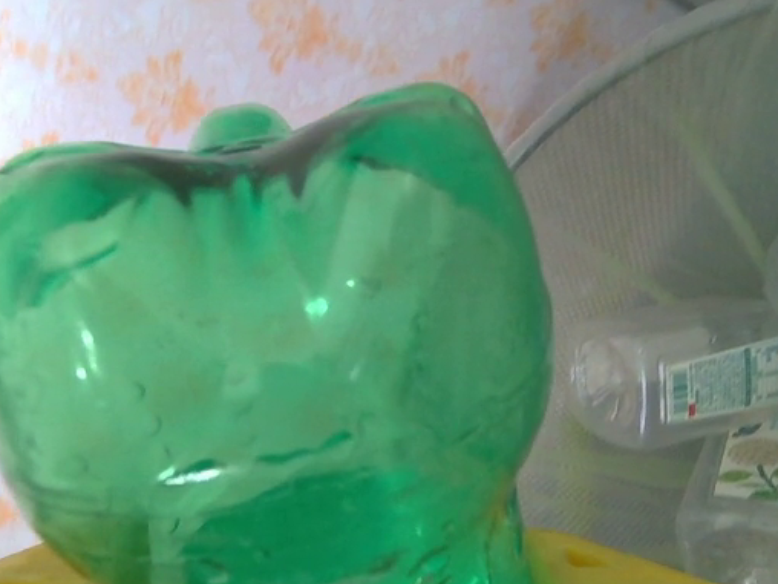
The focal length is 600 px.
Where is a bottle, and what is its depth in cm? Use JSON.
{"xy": [666, 374], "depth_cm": 27.2}
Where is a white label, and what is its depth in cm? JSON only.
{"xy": [769, 371], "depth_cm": 26.4}
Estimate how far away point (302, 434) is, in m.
0.06
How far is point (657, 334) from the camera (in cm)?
29.2
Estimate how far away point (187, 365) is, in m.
0.06
